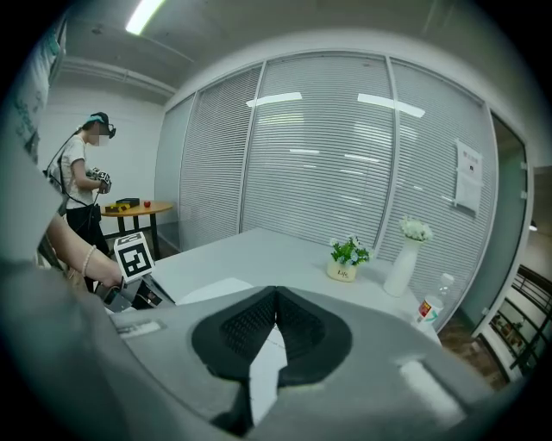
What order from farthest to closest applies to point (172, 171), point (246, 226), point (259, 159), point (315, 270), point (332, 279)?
1. point (172, 171)
2. point (246, 226)
3. point (259, 159)
4. point (315, 270)
5. point (332, 279)

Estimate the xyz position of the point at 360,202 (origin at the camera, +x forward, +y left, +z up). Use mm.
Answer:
(776, -559, 125)

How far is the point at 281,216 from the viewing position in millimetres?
1015

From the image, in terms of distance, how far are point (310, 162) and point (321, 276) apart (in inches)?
29.66

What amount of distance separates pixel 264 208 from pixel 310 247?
0.488 m

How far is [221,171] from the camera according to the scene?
46.97 inches

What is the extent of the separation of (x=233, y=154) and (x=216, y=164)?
0.808 ft

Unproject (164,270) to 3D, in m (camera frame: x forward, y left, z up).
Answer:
(0.365, 0.409, -0.176)

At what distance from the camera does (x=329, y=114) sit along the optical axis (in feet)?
2.461

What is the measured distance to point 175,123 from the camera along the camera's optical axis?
4.875 feet

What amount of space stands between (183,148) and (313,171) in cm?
175.8

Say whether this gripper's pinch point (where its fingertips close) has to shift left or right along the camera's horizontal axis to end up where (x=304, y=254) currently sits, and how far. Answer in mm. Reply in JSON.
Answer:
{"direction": "right", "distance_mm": 162}

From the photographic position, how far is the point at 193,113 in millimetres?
1288

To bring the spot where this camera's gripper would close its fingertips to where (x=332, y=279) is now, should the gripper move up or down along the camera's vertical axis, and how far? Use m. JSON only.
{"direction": "down", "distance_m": 0.189}

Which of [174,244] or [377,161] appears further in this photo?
[174,244]

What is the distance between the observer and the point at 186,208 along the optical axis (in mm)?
1518

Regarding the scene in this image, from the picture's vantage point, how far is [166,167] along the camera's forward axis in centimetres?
166.4

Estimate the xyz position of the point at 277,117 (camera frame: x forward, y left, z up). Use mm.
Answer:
(901, 0, 859)

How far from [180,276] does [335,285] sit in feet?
1.852

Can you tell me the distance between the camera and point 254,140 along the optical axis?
1.013 metres

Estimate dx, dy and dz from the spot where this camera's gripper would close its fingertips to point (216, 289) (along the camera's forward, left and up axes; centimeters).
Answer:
(24.1, 18.0, -15.6)

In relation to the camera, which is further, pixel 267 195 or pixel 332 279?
pixel 267 195

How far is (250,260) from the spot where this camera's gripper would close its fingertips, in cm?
47.9

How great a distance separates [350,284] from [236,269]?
0.465 m

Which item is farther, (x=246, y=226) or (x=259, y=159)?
(x=246, y=226)

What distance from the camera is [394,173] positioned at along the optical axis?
63.1cm

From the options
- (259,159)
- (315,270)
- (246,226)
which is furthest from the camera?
(246,226)
